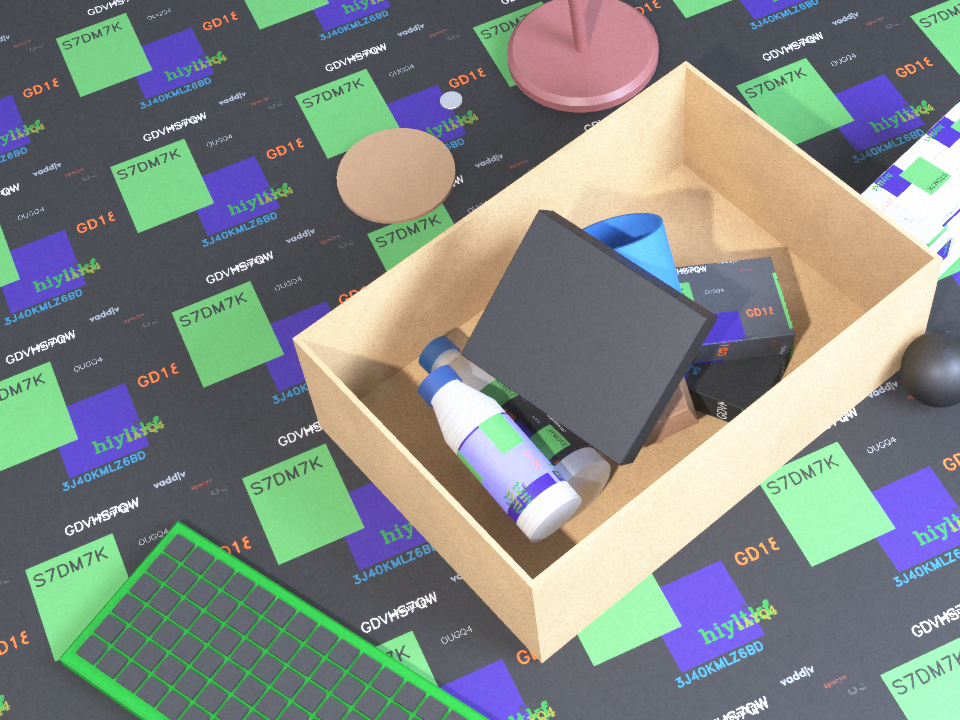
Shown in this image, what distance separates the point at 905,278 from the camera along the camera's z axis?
1.233 metres

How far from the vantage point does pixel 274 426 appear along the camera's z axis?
1.298 meters

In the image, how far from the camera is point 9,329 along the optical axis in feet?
4.494

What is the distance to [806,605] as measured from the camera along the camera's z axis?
3.875ft

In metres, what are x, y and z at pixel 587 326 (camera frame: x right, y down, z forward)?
(0.073, -0.023, 1.145)

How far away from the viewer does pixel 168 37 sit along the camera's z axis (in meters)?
1.536

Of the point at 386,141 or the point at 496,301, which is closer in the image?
the point at 496,301

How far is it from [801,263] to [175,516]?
0.524 m

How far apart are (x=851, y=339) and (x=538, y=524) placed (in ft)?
0.828

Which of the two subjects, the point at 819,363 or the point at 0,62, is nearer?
the point at 819,363

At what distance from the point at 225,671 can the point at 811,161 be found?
558mm

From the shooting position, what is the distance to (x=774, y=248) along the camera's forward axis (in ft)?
4.421

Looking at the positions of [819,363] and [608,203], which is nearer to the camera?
[819,363]

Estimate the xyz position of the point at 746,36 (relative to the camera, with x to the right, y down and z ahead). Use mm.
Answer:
(233, -282, 1478)

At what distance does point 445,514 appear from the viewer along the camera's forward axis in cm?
114.1

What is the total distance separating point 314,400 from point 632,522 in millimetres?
275

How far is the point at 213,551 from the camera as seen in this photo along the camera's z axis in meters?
1.227

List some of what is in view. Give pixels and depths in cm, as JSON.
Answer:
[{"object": "coin", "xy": [451, 100], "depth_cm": 146.3}, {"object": "ball", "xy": [933, 369], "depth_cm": 121.8}]
